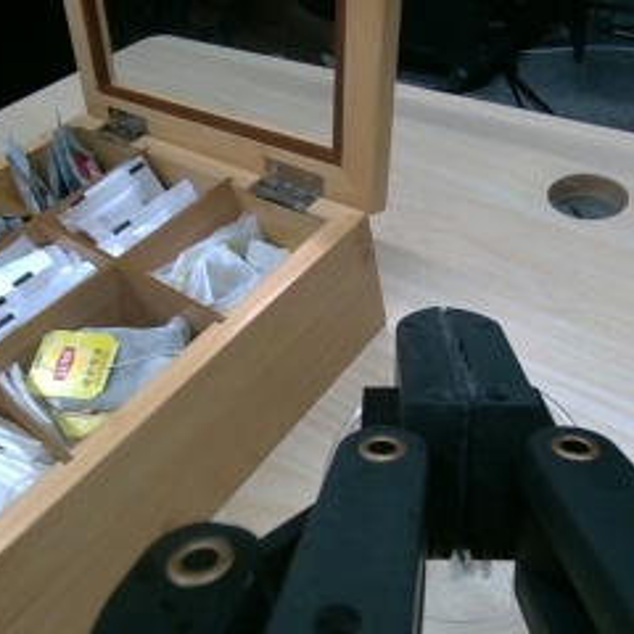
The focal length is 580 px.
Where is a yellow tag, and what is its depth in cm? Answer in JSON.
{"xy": [72, 363], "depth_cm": 23.0}
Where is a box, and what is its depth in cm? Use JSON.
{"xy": [149, 474], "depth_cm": 20.4}
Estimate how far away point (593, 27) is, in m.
2.022
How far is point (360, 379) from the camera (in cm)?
28.8
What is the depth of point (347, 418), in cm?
27.3
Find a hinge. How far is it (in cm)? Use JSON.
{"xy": [289, 186], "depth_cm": 27.9}
